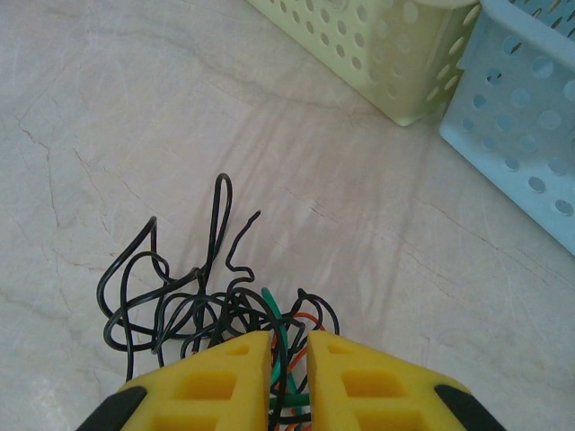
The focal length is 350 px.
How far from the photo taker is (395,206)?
18.9 cm

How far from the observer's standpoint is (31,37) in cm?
27.2

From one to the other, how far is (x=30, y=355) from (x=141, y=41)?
22.1 cm

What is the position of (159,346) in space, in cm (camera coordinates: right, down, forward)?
(-5.5, 5.7, 15.6)

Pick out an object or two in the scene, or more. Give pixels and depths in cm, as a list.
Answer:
- marbled table (135,108): 23.1 cm

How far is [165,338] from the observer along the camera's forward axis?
158 millimetres

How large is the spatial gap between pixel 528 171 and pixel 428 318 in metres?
0.083

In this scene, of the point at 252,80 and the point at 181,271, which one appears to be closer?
the point at 181,271

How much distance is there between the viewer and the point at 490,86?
15.6 cm

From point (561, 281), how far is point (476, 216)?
0.047m

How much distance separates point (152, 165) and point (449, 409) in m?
0.195

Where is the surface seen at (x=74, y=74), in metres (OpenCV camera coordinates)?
(-0.150, -0.102, 0.250)

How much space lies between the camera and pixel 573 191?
0.148 m

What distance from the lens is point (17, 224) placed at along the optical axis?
0.195 metres

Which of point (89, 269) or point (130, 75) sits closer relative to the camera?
point (89, 269)

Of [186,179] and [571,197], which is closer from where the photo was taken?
[571,197]

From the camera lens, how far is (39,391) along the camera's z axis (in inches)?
6.07

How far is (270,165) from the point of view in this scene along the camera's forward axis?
0.205 m
